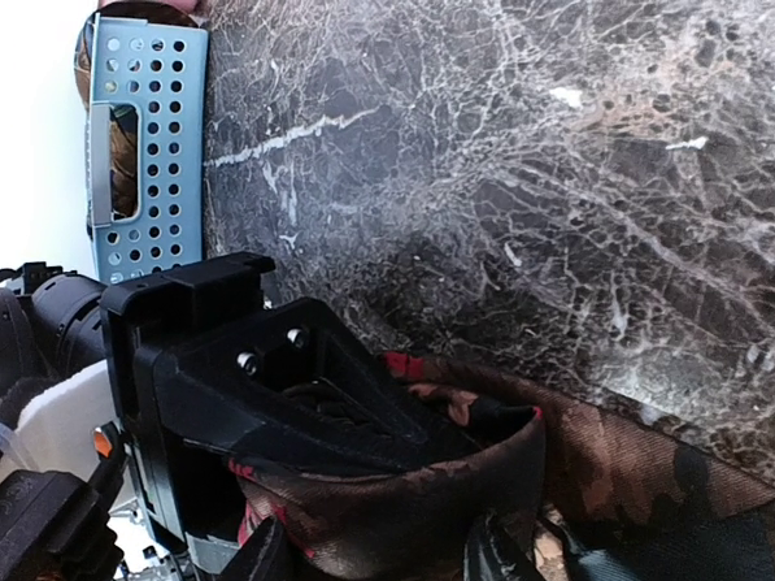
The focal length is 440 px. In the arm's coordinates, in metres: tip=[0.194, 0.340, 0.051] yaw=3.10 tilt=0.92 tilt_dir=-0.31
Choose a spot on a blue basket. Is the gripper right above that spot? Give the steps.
Blue basket: pixel (148, 65)
Spot straight below the gripper: (495, 472)
Gap right in the image ≈ -0.242 m
Gap up in the image ≈ 0.177 m
Image right, in the arm's axes = (cos(yaw), sin(yaw)) = (cos(3.10), sin(3.10)) = (-0.999, 0.042)
Image up, in the arm's axes = (-sin(yaw), cos(yaw)) = (-0.042, -0.999)
Move = gap right × image right + gap up × image up = -0.242 × (-0.999, 0.042) + 0.177 × (-0.042, -0.999) = (0.234, -0.187) m
Goal = tip + move = (0.194, 0.340) + (0.234, -0.187) = (0.428, 0.153) m
Length of the move = √(0.234² + (-0.187)²) = 0.300 m
Lined up (within 0.02 m)? 0.300 ≥ 0.02, so no
